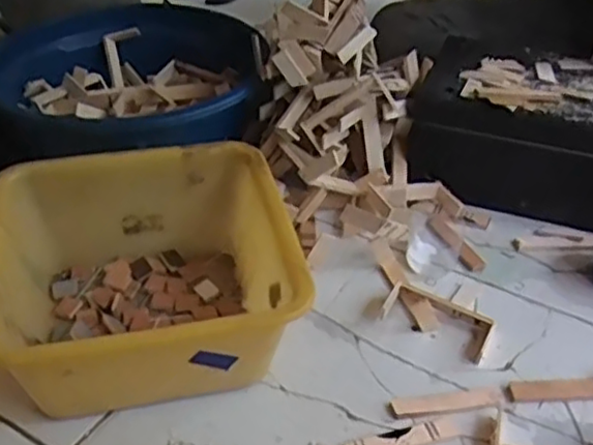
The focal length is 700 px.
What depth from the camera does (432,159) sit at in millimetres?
857

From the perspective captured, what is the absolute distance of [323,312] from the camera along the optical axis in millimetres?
716

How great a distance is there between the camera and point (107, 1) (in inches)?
45.53

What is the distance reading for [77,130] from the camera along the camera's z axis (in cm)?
80.9

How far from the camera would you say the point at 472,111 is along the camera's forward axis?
80.7 centimetres

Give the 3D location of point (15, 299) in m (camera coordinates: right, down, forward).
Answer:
(-0.249, 0.068, 0.619)

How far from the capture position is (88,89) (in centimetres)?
93.1

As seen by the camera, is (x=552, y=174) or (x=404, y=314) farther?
(x=552, y=174)

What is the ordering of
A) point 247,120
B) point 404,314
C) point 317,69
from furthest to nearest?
point 247,120 → point 317,69 → point 404,314

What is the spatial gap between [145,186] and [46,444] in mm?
275

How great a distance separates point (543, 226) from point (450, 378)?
0.271 meters

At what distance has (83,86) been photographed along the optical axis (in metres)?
0.929

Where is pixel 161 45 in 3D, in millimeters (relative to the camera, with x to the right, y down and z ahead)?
(-191, -252, 994)

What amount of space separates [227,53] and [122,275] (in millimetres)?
384

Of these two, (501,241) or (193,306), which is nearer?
(193,306)

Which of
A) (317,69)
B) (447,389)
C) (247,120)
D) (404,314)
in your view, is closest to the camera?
(447,389)

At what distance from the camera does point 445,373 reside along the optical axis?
0.661 m

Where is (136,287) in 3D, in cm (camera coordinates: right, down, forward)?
(-16.5, 6.7, 72.1)

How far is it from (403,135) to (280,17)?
203 mm

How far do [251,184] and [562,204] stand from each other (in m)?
0.374

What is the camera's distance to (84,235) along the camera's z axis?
2.432 ft

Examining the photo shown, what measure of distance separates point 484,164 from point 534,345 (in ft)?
0.771

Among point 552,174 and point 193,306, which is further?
point 552,174
